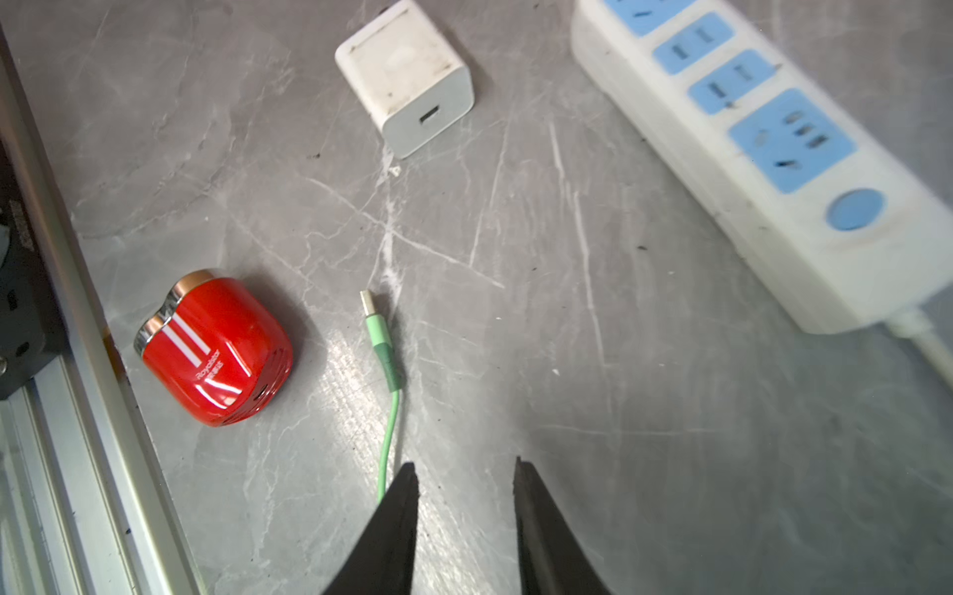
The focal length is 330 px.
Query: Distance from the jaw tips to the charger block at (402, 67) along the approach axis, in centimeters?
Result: 13.6 cm
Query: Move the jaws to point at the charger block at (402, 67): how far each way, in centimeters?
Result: left 3.4 cm; up 10.7 cm
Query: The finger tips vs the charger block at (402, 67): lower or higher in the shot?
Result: lower
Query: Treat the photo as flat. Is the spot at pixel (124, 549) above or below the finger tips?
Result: below
